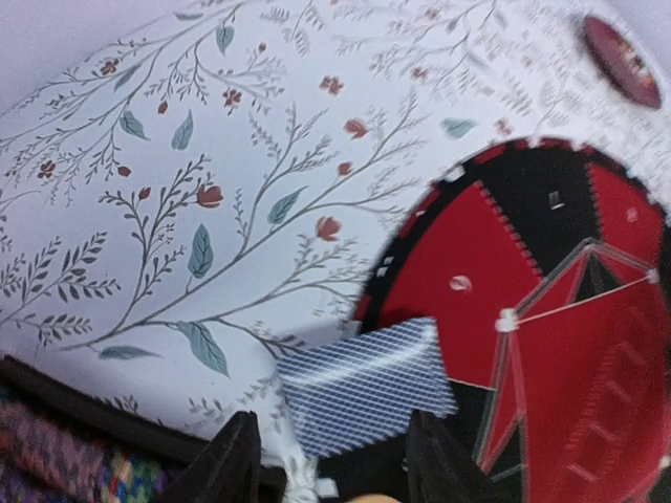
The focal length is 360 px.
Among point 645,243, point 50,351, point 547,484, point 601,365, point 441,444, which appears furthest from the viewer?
point 645,243

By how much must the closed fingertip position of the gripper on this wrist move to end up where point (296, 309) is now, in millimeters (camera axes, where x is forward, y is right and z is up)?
(104, -21, 17)

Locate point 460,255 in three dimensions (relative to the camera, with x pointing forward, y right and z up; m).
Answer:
(0.219, 0.082, -0.005)

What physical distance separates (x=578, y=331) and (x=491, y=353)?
86 millimetres

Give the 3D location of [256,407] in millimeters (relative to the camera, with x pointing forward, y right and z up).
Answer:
(181, -42, -88)

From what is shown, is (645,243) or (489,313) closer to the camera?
(489,313)

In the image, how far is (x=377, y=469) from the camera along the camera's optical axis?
0.179 meters

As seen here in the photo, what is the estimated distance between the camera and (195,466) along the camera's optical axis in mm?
67

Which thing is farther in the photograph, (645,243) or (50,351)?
(645,243)

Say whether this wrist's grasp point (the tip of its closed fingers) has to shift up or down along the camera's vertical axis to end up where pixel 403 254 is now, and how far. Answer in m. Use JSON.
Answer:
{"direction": "up", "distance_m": 0.048}

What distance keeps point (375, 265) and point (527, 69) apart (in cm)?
25.8

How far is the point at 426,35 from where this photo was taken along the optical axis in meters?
0.269

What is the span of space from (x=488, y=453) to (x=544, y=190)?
0.651ft

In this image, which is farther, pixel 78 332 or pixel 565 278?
pixel 565 278

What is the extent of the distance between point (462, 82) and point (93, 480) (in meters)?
0.360

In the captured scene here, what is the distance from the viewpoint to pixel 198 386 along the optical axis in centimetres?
17.8

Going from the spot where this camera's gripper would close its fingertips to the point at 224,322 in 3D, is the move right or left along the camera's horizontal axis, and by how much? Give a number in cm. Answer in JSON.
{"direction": "left", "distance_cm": 6.0}

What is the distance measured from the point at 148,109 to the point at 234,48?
7.9 centimetres

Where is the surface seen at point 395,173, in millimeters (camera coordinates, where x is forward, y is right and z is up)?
(228, 41, 48)

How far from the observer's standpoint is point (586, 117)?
285 millimetres

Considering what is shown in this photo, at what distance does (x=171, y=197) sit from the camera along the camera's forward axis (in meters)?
0.201

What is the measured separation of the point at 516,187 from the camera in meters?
0.241

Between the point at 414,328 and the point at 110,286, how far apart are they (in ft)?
0.587

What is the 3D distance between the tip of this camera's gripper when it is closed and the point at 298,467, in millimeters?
110

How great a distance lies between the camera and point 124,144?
0.667 feet

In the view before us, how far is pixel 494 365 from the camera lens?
0.674ft

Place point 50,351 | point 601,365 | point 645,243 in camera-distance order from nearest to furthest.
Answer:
point 50,351, point 601,365, point 645,243
